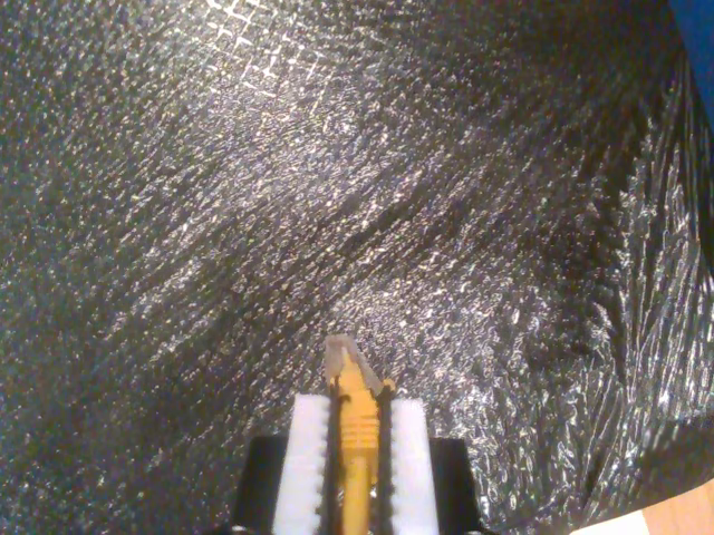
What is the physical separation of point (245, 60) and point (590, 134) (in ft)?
0.533

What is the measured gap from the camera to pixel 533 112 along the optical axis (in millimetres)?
318

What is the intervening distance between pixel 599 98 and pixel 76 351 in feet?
0.861

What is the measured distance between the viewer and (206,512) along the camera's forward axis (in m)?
0.289

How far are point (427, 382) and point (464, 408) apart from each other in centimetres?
2.0

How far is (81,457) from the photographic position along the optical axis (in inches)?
11.42

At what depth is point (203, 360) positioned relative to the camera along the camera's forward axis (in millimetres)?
297

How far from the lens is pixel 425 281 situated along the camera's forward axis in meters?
0.305

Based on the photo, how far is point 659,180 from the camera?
31.5cm

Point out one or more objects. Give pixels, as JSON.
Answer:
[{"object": "thin yellow-orange cable", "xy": [357, 429]}]

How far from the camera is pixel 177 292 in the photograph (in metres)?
0.301

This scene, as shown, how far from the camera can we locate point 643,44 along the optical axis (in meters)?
0.324

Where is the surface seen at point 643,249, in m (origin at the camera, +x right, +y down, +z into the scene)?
(0.126, -0.007, 0.309)

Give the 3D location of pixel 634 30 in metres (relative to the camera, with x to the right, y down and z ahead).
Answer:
(0.128, -0.111, 0.325)

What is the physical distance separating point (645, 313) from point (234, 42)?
222 mm
